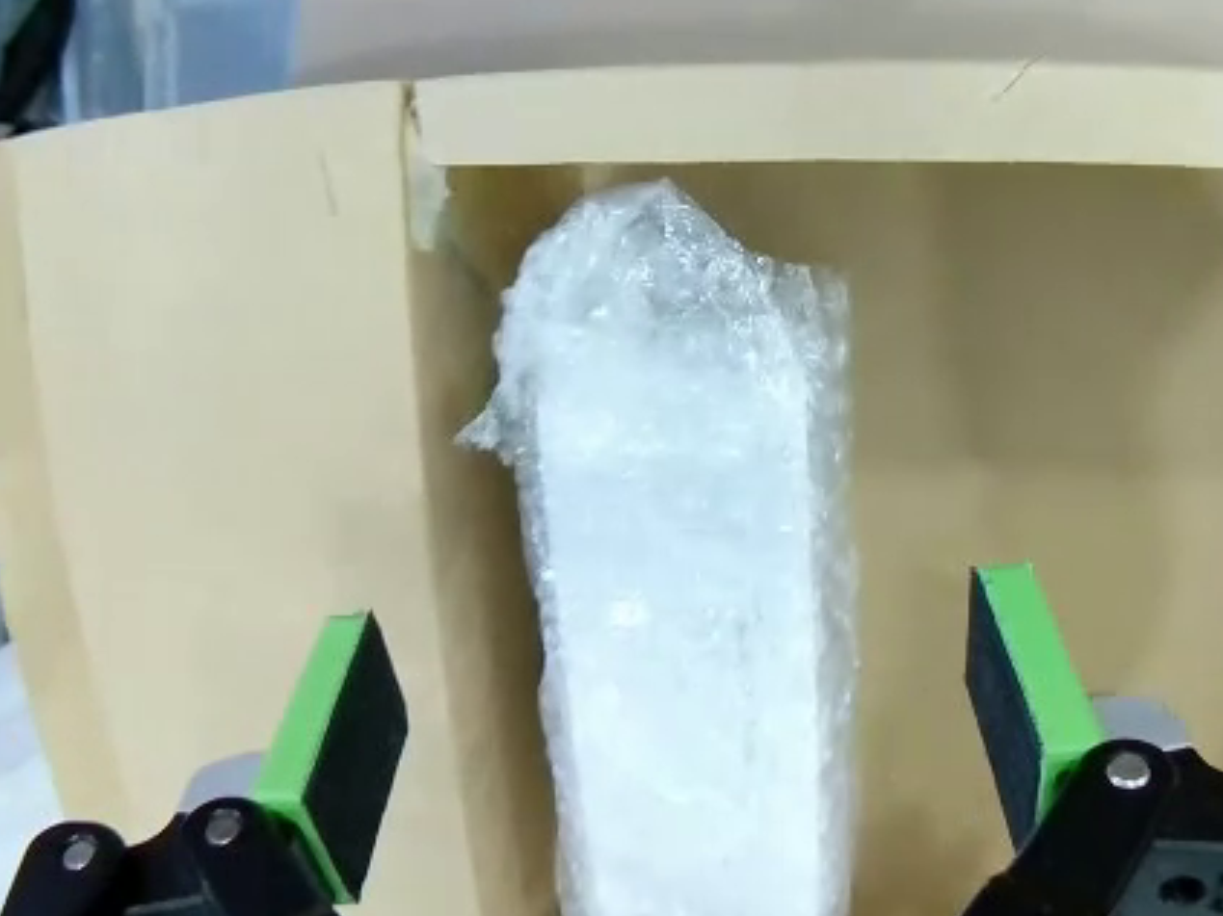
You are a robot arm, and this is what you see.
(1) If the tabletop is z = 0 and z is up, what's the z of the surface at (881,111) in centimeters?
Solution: Its height is 9.2 centimeters.
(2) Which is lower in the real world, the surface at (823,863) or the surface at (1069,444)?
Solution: The surface at (1069,444) is lower.
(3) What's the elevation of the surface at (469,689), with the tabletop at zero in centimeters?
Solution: Its height is 8.1 centimeters.
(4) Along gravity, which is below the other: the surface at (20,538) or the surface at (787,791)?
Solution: The surface at (20,538) is lower.
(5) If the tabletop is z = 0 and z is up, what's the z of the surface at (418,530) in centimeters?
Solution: Its height is 8.6 centimeters.
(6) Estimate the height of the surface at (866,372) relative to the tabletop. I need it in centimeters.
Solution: Its height is 0.0 centimeters.
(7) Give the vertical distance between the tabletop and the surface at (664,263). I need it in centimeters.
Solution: Its height is 8.2 centimeters.
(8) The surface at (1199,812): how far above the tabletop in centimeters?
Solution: Its height is 15.5 centimeters.
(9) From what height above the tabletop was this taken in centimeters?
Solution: It's 24.2 centimeters up.
